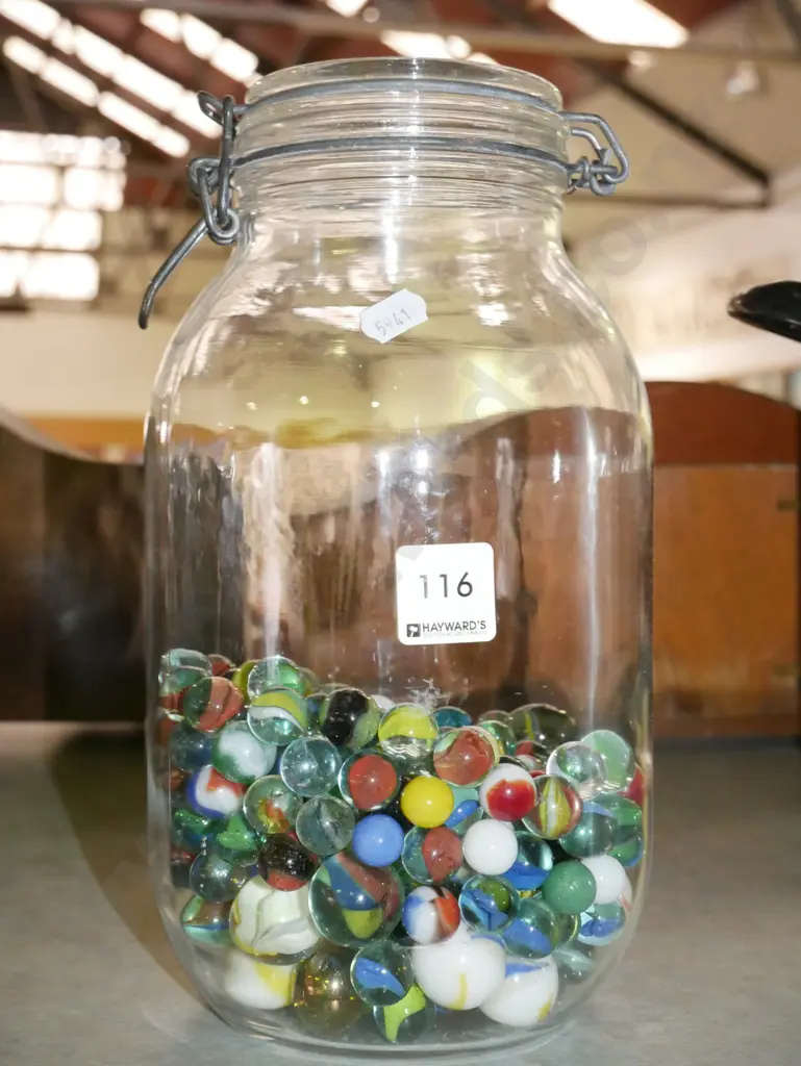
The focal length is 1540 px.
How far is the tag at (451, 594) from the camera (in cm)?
40.8
